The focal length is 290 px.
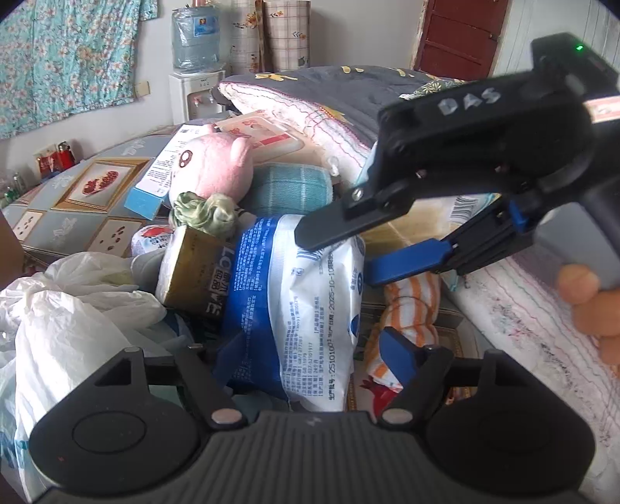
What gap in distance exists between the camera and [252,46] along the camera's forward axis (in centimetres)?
129.8

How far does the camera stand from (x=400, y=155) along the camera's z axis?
0.084 metres

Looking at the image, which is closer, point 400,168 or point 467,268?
point 400,168

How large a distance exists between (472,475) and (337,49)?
7.796 ft

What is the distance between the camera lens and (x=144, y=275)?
18.3 cm

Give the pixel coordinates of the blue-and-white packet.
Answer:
(295, 310)

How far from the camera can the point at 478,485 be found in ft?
0.113

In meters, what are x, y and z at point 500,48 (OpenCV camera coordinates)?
(1.531, -1.774, 1.494)

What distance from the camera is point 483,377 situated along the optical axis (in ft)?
0.230

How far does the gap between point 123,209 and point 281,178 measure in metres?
0.211

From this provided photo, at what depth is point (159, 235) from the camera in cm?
21.4

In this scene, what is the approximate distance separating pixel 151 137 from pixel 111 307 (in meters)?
0.440

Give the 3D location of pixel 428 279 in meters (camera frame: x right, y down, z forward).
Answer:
(0.091, 0.011, 0.217)

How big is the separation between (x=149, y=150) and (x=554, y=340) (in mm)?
595

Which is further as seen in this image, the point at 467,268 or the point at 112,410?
the point at 467,268

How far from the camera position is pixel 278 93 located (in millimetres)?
386

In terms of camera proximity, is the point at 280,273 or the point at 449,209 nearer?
the point at 280,273

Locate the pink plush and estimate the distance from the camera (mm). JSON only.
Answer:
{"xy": [217, 167], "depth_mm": 224}

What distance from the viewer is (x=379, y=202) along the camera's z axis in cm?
10.8
